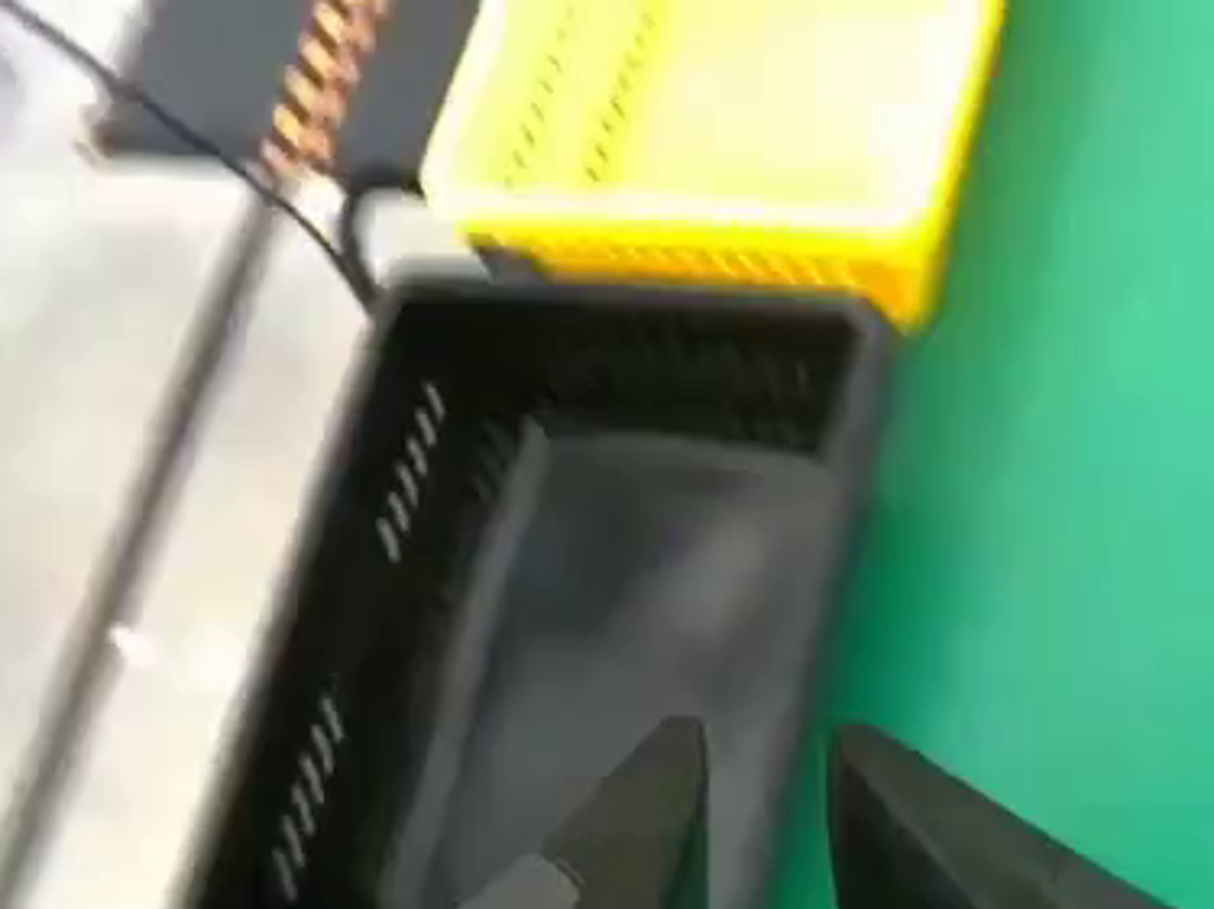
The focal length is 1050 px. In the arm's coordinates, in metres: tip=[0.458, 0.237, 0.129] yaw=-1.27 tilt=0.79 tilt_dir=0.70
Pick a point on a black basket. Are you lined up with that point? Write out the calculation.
Black basket: at (532, 619)
Spot straight below the gripper: (932, 879)
Gap right in the picture ≈ -0.091 m
Gap up in the picture ≈ 0.065 m
Picture right, in the arm's axes = (cos(yaw), sin(yaw)) = (cos(-1.27), sin(-1.27)) = (0.296, -0.955)
Picture up, in the arm's axes = (-sin(yaw), cos(yaw)) = (0.955, 0.296)
Move = gap right * picture right + gap up * picture up = -0.091 * (0.296, -0.955) + 0.065 * (0.955, 0.296) = (0.035, 0.106) m
Goal = tip + move = (0.458, 0.237) + (0.035, 0.106) = (0.493, 0.343) m
Length of the move = sqrt(0.035^2 + 0.106^2) = 0.112 m
Lined up (within 0.02 m)? 0.112 >= 0.02, so no
